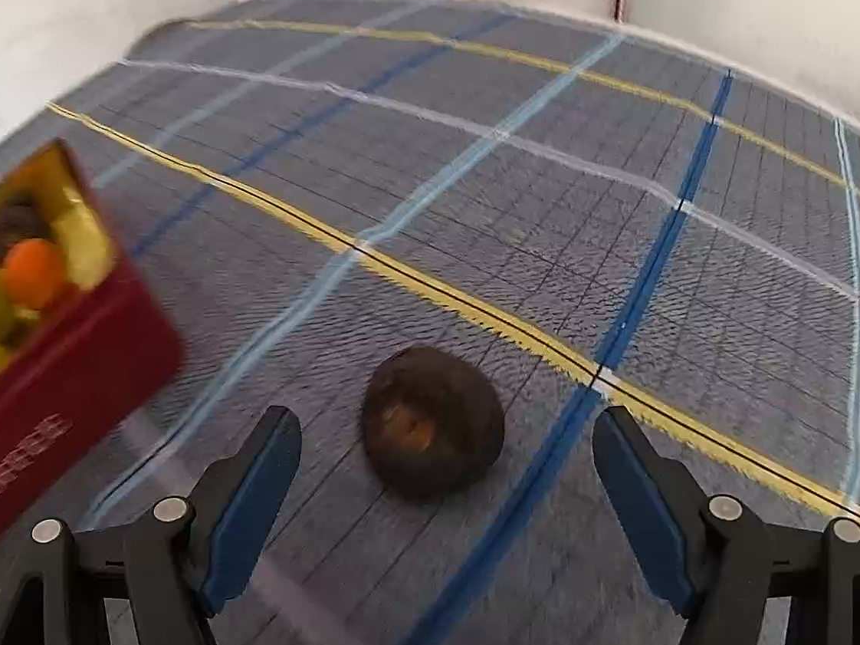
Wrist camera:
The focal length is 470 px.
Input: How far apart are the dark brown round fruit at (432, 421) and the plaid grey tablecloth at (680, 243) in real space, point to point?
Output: about 13.5 cm
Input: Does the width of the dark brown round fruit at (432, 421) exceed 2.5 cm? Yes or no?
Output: yes
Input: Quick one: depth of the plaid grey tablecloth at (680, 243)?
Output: about 18.3 cm
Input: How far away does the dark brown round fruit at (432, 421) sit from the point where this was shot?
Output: about 11.3 cm
